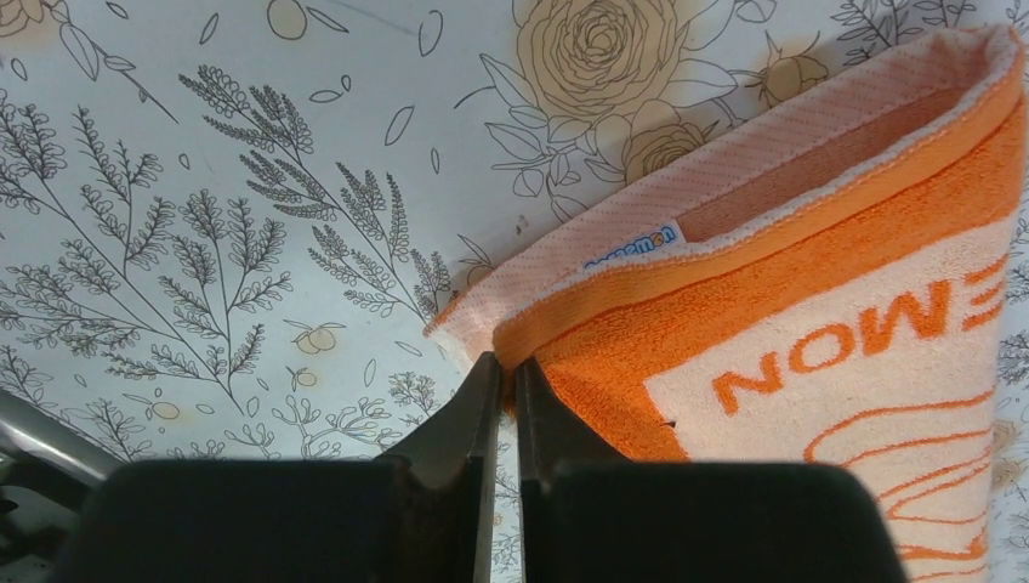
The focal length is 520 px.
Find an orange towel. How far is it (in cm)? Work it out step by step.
Pixel: (751, 315)
Edges: (511, 260), (1000, 308)
Span in the image = sqrt((1000 - 511)**2 + (308 - 260)**2) = 491 px
Actual span ~ 16.3 cm
Distance = focal length * actual span / span in the image = 520 * 16.3 / 491 = 17.3 cm
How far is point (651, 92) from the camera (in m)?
0.14
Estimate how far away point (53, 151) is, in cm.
13.6
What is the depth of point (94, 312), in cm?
16.5
